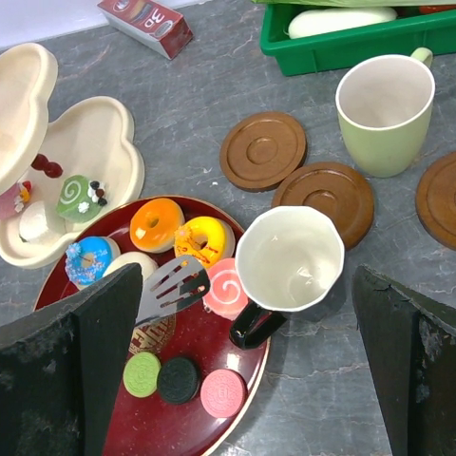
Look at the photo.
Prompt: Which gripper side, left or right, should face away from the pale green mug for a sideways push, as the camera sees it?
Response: left

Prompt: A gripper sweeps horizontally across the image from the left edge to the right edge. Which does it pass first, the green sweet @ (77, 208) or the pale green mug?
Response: the green sweet

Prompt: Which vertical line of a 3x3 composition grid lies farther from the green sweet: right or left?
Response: right

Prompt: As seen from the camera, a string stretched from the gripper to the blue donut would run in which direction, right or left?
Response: left

